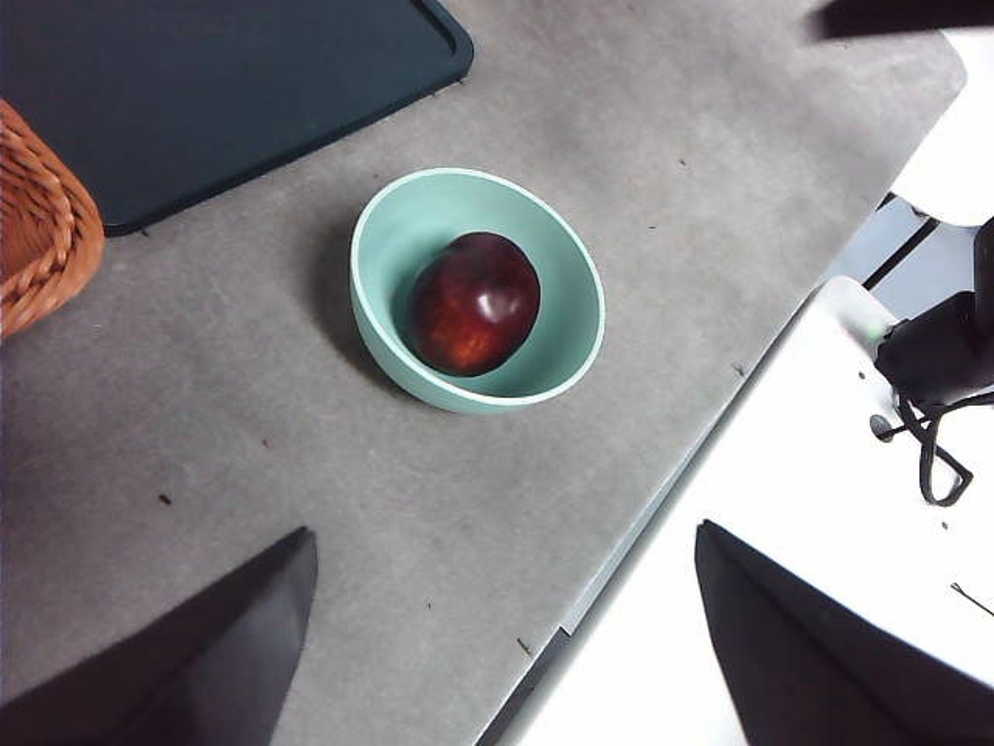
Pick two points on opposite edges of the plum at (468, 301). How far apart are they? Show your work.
Actual span: about 5.4 cm
Endpoints: (431, 266), (518, 348)
Apparent span = sqrt((518 - 431)^2 + (348 - 266)^2) = 120 px
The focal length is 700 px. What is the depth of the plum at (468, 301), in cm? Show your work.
Distance from the camera = focal length * actual span / apparent span = 700 * 5.4 / 120 = 31.5 cm
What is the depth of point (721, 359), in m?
0.43
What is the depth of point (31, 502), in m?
0.26
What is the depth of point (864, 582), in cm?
39.0
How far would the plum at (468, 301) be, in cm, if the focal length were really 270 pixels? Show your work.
Distance from the camera = focal length * actual span / apparent span = 270 * 5.4 / 120 = 12.2 cm
